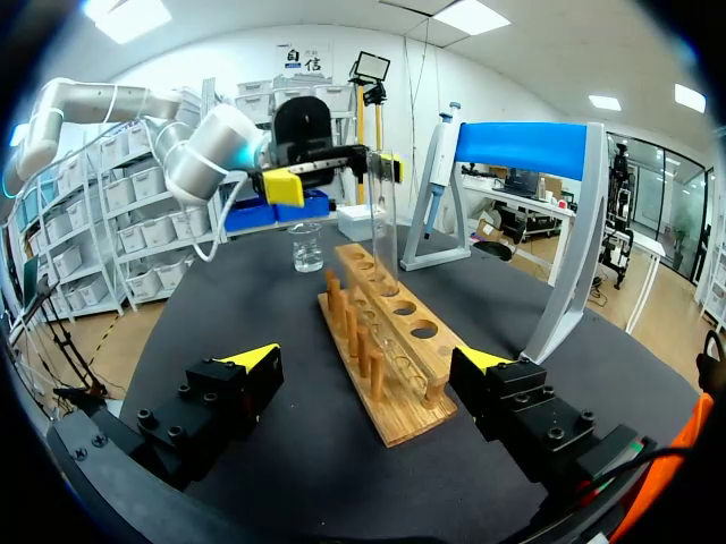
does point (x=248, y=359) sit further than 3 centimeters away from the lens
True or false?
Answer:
True
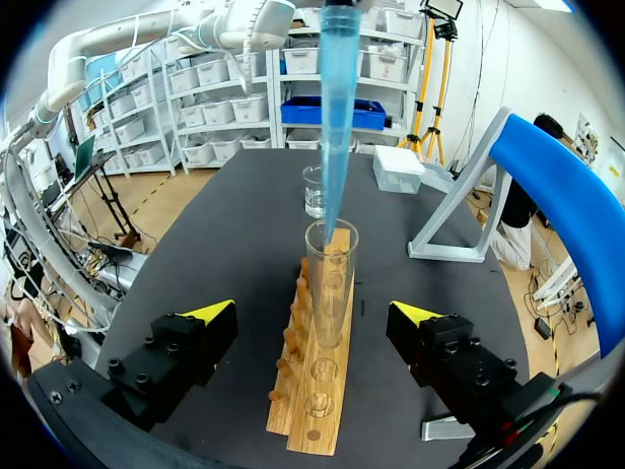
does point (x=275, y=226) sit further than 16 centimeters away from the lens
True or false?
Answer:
True
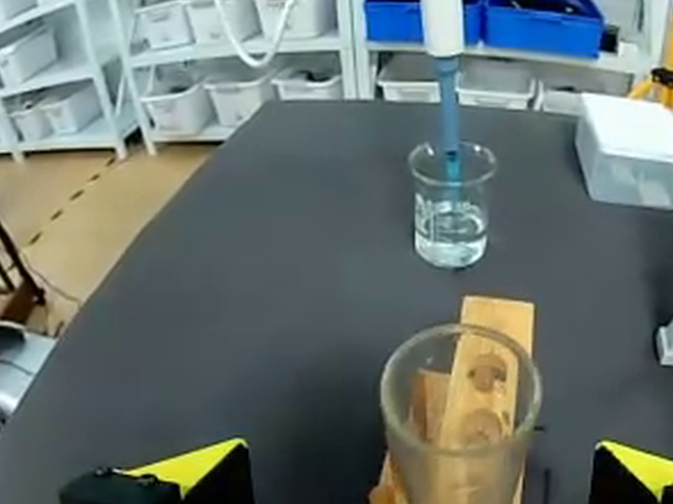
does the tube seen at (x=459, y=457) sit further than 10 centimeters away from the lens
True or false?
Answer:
False
